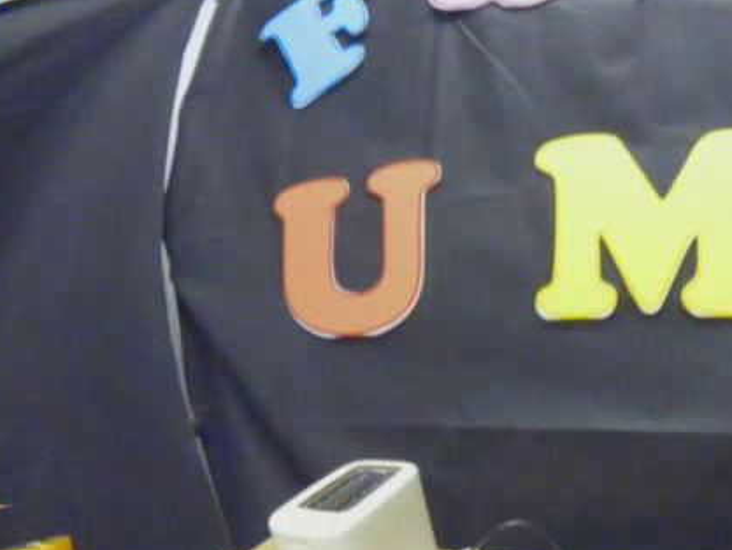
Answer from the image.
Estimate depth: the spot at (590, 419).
~0.71 meters
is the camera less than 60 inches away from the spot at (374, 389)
Yes
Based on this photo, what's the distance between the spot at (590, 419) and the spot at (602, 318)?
~0.16 meters
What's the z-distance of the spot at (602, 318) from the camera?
~0.73 meters
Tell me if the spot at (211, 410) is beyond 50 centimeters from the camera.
Yes
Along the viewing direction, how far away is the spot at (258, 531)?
~1.07 meters
